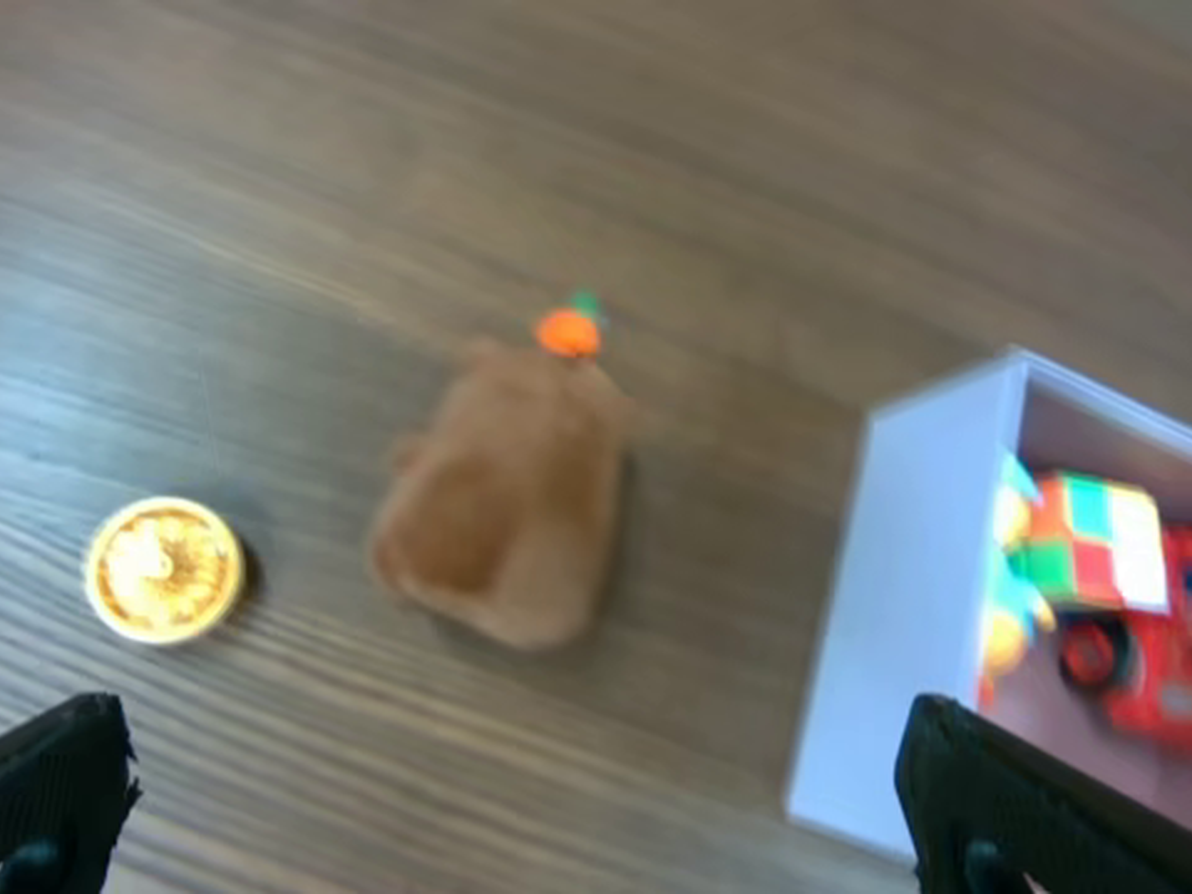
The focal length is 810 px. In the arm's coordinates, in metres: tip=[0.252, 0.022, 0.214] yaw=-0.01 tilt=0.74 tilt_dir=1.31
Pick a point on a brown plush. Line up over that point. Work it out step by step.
Brown plush: pixel (492, 537)
Going straight down, the gripper lands at: (380, 683)
Error right in the picture ≈ 0.027 m
Error up in the picture ≈ 0.046 m
Picture right, in the arm's axes = (cos(yaw), sin(yaw)) = (cos(-0.01), sin(-0.01)) = (1.000, -0.010)
Picture up, in the arm's axes = (-sin(yaw), cos(yaw)) = (0.010, 1.000)
Move = error right × picture right + error up × picture up = 0.027 × (1.000, -0.010) + 0.046 × (0.010, 1.000) = (0.027, 0.046) m
Target = tip + move = (0.252, 0.022) + (0.027, 0.046) = (0.279, 0.068) m
Length of the move = √(0.027² + 0.046²) = 0.053 m
Lined up to begin with (within 0.02 m)? 0.053 ≥ 0.02, so no
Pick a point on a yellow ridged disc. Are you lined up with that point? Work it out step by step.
Yellow ridged disc: pixel (165, 562)
Going straight down, the gripper lands at: (380, 683)
Error right in the picture ≈ -0.078 m
Error up in the picture ≈ 0.041 m
Picture right, in the arm's axes = (cos(yaw), sin(yaw)) = (cos(-0.01), sin(-0.01)) = (1.000, -0.010)
Picture up, in the arm's axes = (-sin(yaw), cos(yaw)) = (0.010, 1.000)
Move = error right × picture right + error up × picture up = -0.078 × (1.000, -0.010) + 0.041 × (0.010, 1.000) = (-0.078, 0.042) m
Target = tip + move = (0.252, 0.022) + (-0.078, 0.042) = (0.174, 0.064) m
Length of the move = √((-0.078)² + 0.042²) = 0.089 m
Lined up (within 0.02 m)? 0.089 ≥ 0.02, so no
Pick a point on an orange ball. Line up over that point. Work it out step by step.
Orange ball: pixel (569, 331)
Going straight down, the gripper lands at: (380, 683)
Error right in the picture ≈ 0.063 m
Error up in the picture ≈ 0.133 m
Picture right, in the arm's axes = (cos(yaw), sin(yaw)) = (cos(-0.01), sin(-0.01)) = (1.000, -0.010)
Picture up, in the arm's axes = (-sin(yaw), cos(yaw)) = (0.010, 1.000)
Move = error right × picture right + error up × picture up = 0.063 × (1.000, -0.010) + 0.133 × (0.010, 1.000) = (0.064, 0.132) m
Target = tip + move = (0.252, 0.022) + (0.064, 0.132) = (0.316, 0.154) m
Length of the move = √(0.064² + 0.132²) = 0.147 m
Lined up to begin with (within 0.02 m)? 0.147 ≥ 0.02, so no
